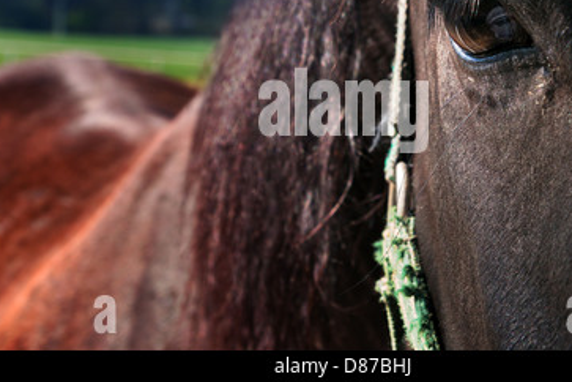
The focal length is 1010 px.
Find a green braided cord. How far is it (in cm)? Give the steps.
Position in the image: (404, 286)
Endpoints: (391, 207), (416, 349)
Size in pixels = sqrt((416 - 391)^2 + (349 - 207)^2) = 144 px
Physical size ≈ 7.6 cm
Depth = focal length * physical size / size in pixels = 1010 * 7.6 / 144 = 53.3 cm
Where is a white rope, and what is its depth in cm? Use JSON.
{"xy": [397, 71], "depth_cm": 53.7}
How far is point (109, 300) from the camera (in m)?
0.754
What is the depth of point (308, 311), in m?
0.631
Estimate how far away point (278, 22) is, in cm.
60.8
